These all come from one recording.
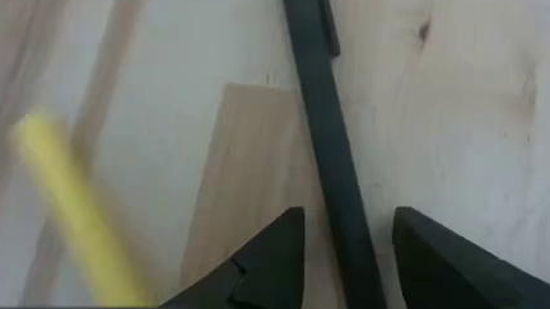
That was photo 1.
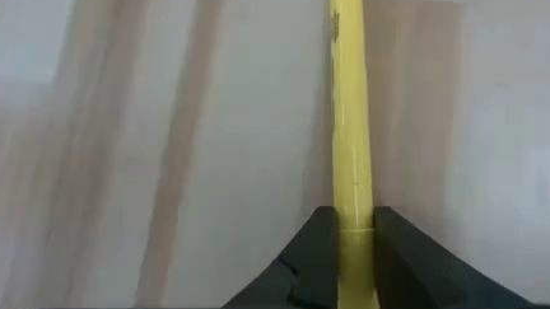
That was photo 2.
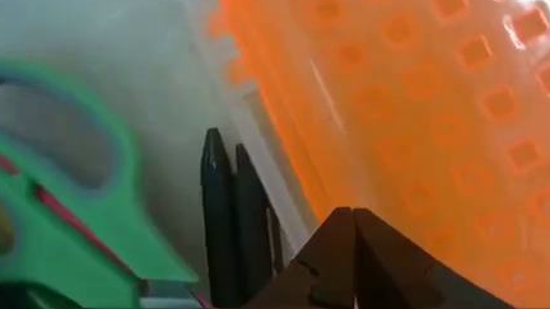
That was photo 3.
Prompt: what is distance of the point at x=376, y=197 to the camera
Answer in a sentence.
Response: The point at x=376, y=197 is at a depth of 0.131 metres.

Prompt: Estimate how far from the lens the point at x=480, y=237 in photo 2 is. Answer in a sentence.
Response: The point at x=480, y=237 in photo 2 lies at roughly 0.098 metres from the camera.

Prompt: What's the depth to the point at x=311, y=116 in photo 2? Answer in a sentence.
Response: The camera sees the point at x=311, y=116 in photo 2 at a depth of 0.111 metres.

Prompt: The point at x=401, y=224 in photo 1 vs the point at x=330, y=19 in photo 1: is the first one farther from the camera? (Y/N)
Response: N

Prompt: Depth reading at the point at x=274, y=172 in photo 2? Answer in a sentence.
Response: Judging by eye, the point at x=274, y=172 in photo 2 is 0.110 metres from the camera.

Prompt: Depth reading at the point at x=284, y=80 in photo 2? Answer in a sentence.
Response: The depth of the point at x=284, y=80 in photo 2 is 0.114 metres.

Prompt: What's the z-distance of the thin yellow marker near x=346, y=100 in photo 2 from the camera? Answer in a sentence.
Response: The range from the camera to the thin yellow marker near x=346, y=100 in photo 2 is 0.103 metres.

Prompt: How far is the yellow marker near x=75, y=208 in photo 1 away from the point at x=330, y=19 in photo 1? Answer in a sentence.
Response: The Euclidean distance from the yellow marker near x=75, y=208 in photo 1 to the point at x=330, y=19 in photo 1 measures 0.090 metres.

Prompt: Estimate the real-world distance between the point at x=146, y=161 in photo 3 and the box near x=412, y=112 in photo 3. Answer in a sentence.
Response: The direct distance between the point at x=146, y=161 in photo 3 and the box near x=412, y=112 in photo 3 works out to 0.090 metres.

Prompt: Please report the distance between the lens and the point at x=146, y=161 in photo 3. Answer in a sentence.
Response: The camera sees the point at x=146, y=161 in photo 3 at a depth of 0.144 metres.

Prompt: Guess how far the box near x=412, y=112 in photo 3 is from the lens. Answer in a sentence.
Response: The box near x=412, y=112 in photo 3 has a depth from the camera of 0.129 metres.

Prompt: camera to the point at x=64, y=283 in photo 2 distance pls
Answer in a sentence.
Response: The point at x=64, y=283 in photo 2 lies at roughly 0.121 metres from the camera.

